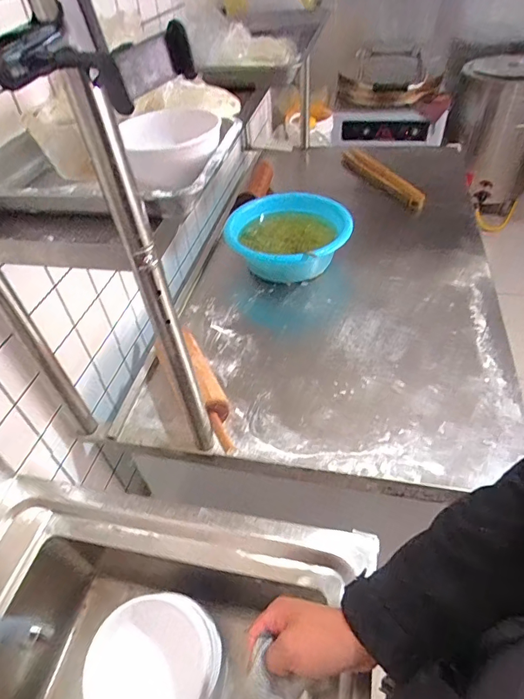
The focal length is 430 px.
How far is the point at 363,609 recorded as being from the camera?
1.345 feet

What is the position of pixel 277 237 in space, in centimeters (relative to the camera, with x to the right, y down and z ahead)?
(4.4, -32.1, 123.8)

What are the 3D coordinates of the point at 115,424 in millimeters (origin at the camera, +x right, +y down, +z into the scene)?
(-307, 157, 903)

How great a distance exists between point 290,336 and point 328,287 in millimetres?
211

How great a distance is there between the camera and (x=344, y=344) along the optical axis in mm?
1026

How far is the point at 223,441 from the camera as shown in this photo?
79.0cm

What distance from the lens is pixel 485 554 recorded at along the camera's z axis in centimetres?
37.7

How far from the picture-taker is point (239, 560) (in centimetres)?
58.1

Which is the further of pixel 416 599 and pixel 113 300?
pixel 113 300

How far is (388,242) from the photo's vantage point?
4.327 feet

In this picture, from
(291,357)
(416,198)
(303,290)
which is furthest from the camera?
(416,198)

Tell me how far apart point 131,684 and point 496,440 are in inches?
27.68

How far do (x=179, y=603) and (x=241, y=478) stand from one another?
29.2 cm

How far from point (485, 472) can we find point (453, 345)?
1.061 ft

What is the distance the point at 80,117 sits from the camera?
1.333 feet

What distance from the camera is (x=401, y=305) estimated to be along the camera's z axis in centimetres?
110.5

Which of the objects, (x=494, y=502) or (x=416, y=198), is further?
(x=416, y=198)

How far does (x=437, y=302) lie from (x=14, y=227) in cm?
93.1

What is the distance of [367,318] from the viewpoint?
1.065 m

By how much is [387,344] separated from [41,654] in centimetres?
86.7

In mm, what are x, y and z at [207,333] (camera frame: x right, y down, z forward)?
(-136, -40, 1078)

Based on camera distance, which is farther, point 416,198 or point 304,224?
point 416,198

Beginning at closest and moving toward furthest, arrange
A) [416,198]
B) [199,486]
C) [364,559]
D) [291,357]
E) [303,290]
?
[364,559] → [199,486] → [291,357] → [303,290] → [416,198]
